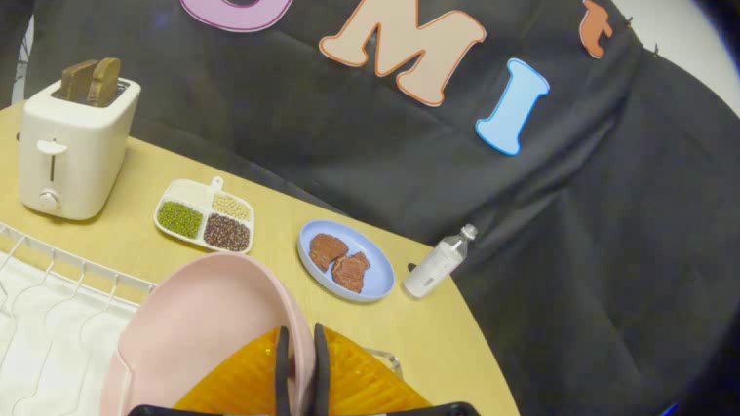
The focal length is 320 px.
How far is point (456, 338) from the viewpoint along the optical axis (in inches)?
23.74

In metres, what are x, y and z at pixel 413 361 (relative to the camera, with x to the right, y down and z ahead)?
(0.089, 0.298, 0.487)

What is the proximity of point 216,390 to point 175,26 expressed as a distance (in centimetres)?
81.0

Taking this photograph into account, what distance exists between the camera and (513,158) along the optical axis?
3.086 ft

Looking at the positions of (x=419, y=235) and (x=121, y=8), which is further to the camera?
(x=419, y=235)

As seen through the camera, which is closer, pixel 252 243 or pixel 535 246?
pixel 252 243

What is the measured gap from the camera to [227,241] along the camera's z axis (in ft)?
1.530

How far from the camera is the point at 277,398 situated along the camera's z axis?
3.05 inches

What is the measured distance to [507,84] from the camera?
2.665 feet

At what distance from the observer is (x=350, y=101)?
754mm

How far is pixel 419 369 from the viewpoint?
0.478 metres

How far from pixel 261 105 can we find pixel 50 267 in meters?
0.626

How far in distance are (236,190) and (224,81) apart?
0.315 m

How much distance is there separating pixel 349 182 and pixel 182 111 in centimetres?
49.7

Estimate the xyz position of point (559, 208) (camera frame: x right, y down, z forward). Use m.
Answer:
(0.710, 0.001, 1.035)

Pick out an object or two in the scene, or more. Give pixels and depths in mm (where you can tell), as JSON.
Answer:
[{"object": "light wooden table", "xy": [443, 340], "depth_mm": 576}, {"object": "small clear plastic bottle", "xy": [438, 262]}, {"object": "pale pink round plate", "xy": [199, 321]}]

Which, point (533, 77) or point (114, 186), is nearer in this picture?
point (114, 186)

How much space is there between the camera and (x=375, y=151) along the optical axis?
0.845m
